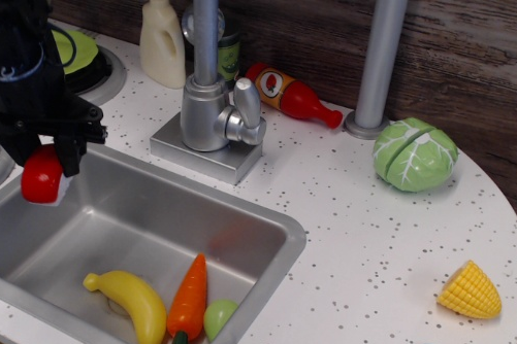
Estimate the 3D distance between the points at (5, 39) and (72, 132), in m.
0.088
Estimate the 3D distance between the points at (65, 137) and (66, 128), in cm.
0.7
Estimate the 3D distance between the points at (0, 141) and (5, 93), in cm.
5.6
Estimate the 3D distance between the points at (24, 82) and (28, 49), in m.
0.021
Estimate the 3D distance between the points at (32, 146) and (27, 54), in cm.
12.5
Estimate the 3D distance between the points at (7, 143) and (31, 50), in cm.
9.3
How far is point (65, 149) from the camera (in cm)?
45.9
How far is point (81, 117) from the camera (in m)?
0.437
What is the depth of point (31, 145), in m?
0.501
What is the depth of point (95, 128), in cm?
44.9
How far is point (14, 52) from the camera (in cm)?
38.4
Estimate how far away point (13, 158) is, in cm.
48.5
